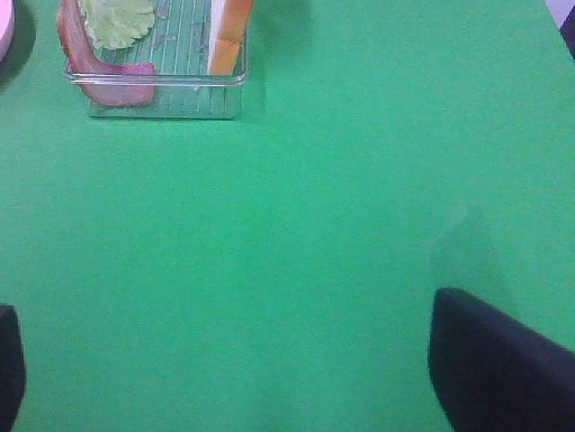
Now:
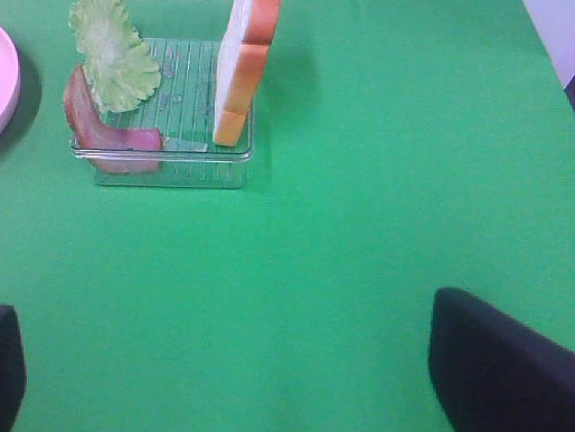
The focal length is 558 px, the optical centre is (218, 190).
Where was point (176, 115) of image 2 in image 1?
[170, 53]
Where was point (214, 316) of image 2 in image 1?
[209, 236]
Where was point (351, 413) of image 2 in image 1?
[346, 323]
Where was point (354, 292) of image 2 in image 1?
[348, 213]
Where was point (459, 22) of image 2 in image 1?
out of view
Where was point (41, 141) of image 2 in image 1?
[36, 78]
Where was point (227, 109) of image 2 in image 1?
[221, 37]
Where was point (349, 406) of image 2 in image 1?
[344, 317]
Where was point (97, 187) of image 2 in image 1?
[91, 119]
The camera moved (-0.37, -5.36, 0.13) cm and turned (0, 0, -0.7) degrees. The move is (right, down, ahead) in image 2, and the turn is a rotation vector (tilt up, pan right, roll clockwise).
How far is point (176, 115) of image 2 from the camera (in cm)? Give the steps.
In image 1: (170, 53)
Lens distortion: small
Corrected for the turn = (170, 53) rotated by (0, 0, 0.7) degrees = (172, 52)
Disparity in y = 52 - 115 = -63 px
Pixels from centre = 52 - 190 = -138 px
Depth = (focal length × move down - pixels from centre × move ahead) / disparity = (558 × (-5.36) - (-138) × 0.13) / (-63) = (-2990.88 - (-17.94)) / (-63) = -2972.94 / (-63) = 47.2 cm
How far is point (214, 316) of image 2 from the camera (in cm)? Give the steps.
In image 1: (209, 236)
Lens distortion: small
Corrected for the turn = (209, 236) rotated by (0, 0, 0.7) degrees = (208, 236)
Disparity in y = 236 - 316 = -80 px
Pixels from centre = 236 - 190 = 46 px
Depth = (focal length × move down - pixels from centre × move ahead) / disparity = (558 × (-5.36) - 46 × 0.13) / (-80) = (-2990.88 - 5.98) / (-80) = -2996.86 / (-80) = 37.5 cm
